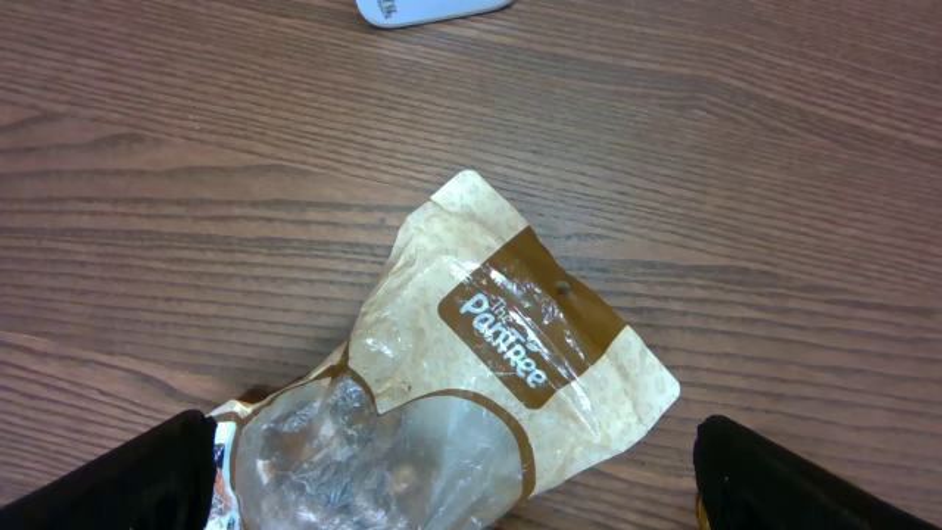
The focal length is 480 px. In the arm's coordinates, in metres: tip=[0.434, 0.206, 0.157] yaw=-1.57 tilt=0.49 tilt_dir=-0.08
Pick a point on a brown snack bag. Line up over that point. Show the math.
Brown snack bag: pixel (492, 384)
Going straight down, the gripper lands at: (454, 353)
Offset right in the image ≈ 0.018 m
Offset up in the image ≈ -0.014 m
Image right, in the arm's axes = (cos(yaw), sin(yaw)) = (cos(-1.57), sin(-1.57)) = (0.001, -1.000)
Image up, in the arm's axes = (-sin(yaw), cos(yaw)) = (1.000, 0.001)
Move = offset right * image right + offset up * image up = 0.018 * (0.001, -1.000) + (-0.014) * (1.000, 0.001) = (-0.014, -0.018) m
Goal = tip + move = (0.434, 0.206) + (-0.014, -0.018) = (0.420, 0.188) m
Length of the move = sqrt((-0.014)^2 + (-0.018)^2) = 0.023 m
Lined up to begin with (within 0.02 m)? 0.023 >= 0.02, so no
